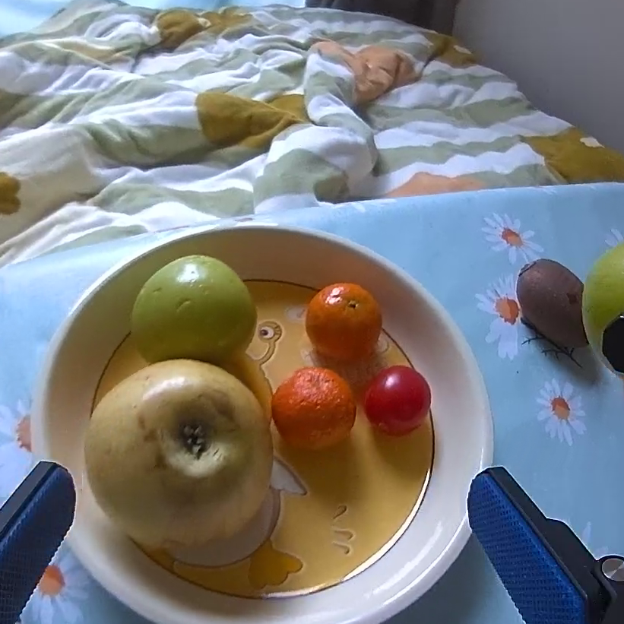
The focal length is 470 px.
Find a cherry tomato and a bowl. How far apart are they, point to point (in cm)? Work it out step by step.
Cherry tomato: at (397, 399), depth ≈ 20.0 cm
Bowl: at (460, 340), depth ≈ 21.4 cm
Gap in the image plane ≈ 4.4 cm
Depth gap = 21.4 − 20.0 = 1.4 cm
Distance = √(gap in the image plane² + depth gap²) = √(4.4² + 1.4²) = 4.6 cm
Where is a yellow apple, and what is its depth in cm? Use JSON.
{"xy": [182, 451], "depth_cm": 14.6}
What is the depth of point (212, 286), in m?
0.197
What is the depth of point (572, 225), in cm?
34.3
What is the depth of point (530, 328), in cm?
27.2
